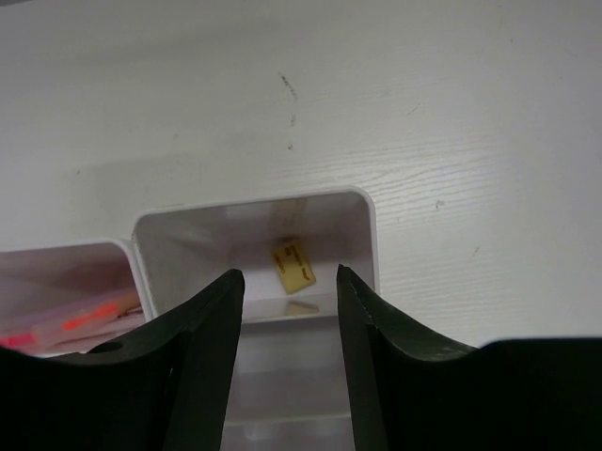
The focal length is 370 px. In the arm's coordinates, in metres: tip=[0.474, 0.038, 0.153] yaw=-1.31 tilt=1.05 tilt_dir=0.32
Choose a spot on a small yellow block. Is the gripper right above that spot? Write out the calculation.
Small yellow block: at (293, 268)
Spot straight below the gripper: (315, 284)
Offset right in the picture: about -0.015 m
Offset up in the picture: about 0.011 m
Picture right, in the arm's axes = (cos(yaw), sin(yaw)) = (cos(-1.31), sin(-1.31)) = (0.258, -0.966)
Picture up, in the arm's axes = (-sin(yaw), cos(yaw)) = (0.966, 0.258)
Move = offset right * picture right + offset up * picture up = -0.015 * (0.258, -0.966) + 0.011 * (0.966, 0.258) = (0.007, 0.017) m
New position = tip + move = (0.474, 0.038) + (0.007, 0.017) = (0.481, 0.055) m
Distance to move = sqrt(0.007^2 + 0.017^2) = 0.018 m
Lined up (within 0.02 m)? 0.018 < 0.02, so yes
